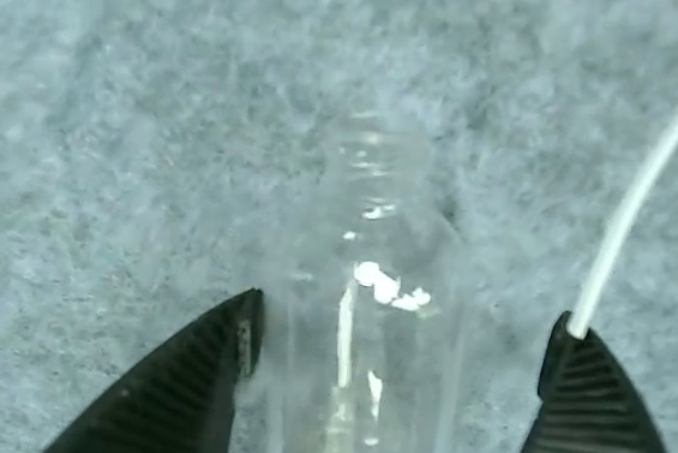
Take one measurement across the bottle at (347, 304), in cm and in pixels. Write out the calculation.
Physical size ≈ 4.8 cm
Edges: (268, 304), (461, 304)
Apparent size = 461 - 268 = 193 px
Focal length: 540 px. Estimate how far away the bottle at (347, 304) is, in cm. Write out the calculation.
Depth = focal length · physical size / apparent size = 540 · 4.8 / 193 = 13.4 cm
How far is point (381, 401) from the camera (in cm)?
13.9
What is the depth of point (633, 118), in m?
0.113
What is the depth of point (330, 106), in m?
0.115
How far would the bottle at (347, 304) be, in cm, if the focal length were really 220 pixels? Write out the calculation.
Depth = focal length · physical size / apparent size = 220 · 4.8 / 193 = 5.5 cm
